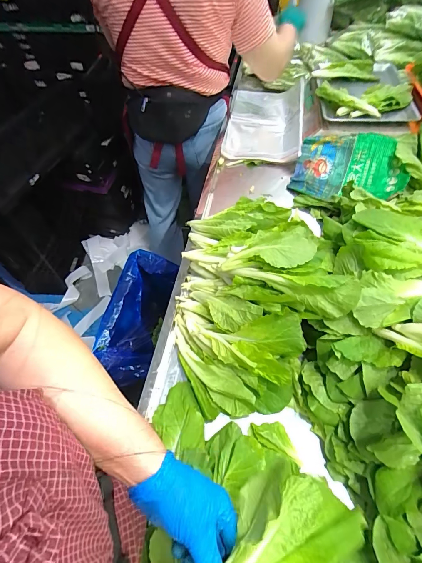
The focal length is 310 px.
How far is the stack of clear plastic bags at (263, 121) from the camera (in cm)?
100.7
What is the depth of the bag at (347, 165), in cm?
80.6
